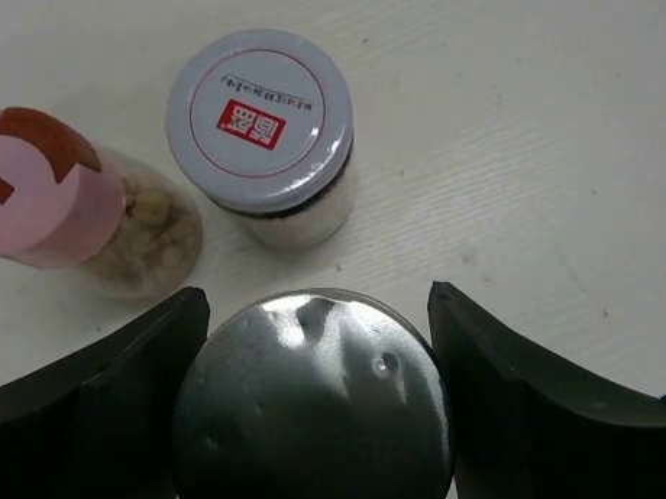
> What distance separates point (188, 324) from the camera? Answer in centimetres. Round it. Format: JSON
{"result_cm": 13}
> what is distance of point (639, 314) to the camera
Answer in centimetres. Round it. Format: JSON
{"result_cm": 26}
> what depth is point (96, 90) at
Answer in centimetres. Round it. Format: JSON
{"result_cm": 29}
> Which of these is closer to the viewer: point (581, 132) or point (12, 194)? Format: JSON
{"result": "point (12, 194)"}
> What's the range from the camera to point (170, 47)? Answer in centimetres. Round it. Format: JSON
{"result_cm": 29}
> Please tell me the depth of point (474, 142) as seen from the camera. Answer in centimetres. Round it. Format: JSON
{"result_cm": 28}
